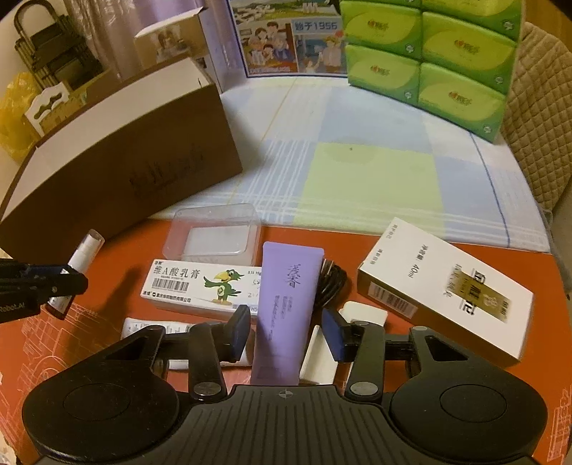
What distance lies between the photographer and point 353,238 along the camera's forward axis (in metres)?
0.23

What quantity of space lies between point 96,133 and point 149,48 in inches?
7.28

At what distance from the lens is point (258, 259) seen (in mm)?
239

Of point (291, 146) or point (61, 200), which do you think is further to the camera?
point (291, 146)

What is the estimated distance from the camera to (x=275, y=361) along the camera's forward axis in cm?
14.3

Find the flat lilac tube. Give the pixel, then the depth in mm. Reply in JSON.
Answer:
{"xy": [286, 308], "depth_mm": 163}

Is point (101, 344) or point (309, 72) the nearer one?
point (101, 344)

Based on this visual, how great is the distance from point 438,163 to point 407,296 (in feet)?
0.65

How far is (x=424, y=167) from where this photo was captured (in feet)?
0.88

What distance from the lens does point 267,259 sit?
0.629 ft

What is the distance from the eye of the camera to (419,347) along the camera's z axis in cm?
7.2

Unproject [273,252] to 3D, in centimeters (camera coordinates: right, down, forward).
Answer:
(-1.0, 0.4, 19.5)

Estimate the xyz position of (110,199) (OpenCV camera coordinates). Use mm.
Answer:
(-194, -52, 244)

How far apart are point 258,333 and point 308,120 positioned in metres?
0.30

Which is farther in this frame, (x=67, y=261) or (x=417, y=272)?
(x=67, y=261)

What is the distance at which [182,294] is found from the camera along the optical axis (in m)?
0.20

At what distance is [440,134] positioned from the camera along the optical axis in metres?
0.30

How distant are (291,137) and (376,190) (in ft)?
0.46
